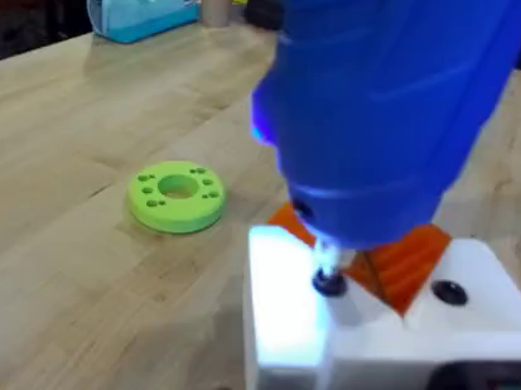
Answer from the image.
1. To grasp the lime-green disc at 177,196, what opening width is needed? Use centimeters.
about 8.8 cm
